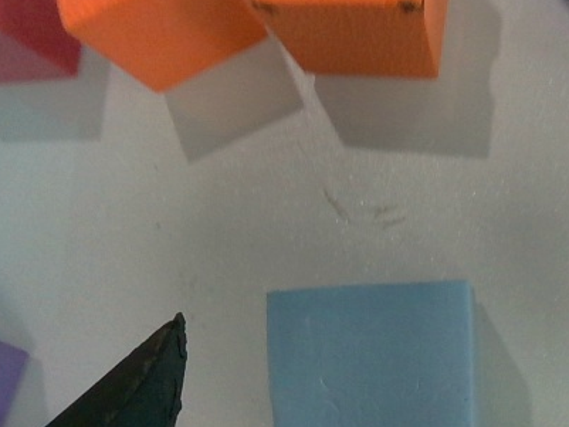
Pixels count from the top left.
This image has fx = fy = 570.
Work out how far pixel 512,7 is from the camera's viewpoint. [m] I'd estimate 0.226 meters.
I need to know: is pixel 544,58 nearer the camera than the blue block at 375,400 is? nope
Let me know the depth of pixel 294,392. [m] 0.161 meters, roughly.
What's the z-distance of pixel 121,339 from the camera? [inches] About 10.4 inches.
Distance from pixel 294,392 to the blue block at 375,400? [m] approx 0.023 meters
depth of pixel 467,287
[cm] The depth is 15.1 centimeters.
